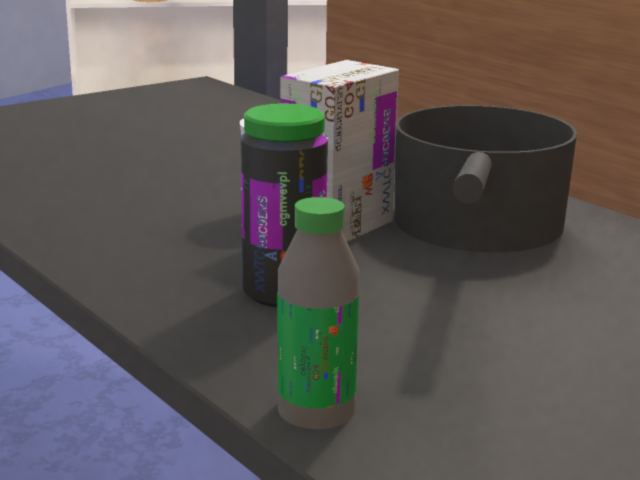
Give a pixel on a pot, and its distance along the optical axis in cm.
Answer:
(511, 188), 91.0 cm

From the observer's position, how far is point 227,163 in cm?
117.4

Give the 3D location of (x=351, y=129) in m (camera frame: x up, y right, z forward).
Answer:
(0.098, 0.028, 0.913)

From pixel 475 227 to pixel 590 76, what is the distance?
19.57 inches

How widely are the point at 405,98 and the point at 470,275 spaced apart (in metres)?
0.774

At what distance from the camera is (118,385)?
2071 mm

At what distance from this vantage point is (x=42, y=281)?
0.872 meters

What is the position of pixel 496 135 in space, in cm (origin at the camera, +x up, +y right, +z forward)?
(10.8, 18.2, 105.8)

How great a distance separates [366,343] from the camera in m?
0.762

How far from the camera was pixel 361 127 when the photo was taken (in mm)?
925

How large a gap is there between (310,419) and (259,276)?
18.4cm

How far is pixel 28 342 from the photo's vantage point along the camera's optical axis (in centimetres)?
224.0

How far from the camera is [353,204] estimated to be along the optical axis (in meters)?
0.944

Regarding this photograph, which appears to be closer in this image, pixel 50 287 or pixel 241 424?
pixel 241 424

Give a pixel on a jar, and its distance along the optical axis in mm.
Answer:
(275, 187), 775 mm

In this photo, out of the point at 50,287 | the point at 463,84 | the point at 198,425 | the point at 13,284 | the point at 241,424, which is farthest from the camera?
the point at 13,284

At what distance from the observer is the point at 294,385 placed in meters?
0.645

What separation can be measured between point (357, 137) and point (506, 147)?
207 millimetres
